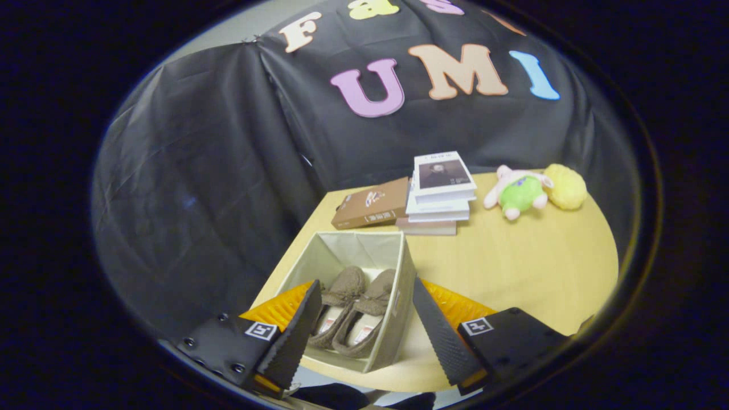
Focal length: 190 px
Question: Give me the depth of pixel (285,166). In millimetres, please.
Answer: 817 mm.

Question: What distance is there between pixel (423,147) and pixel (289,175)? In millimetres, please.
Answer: 652 mm.

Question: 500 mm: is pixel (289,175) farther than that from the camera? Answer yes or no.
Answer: Yes.

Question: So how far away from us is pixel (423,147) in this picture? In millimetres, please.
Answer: 774 mm.

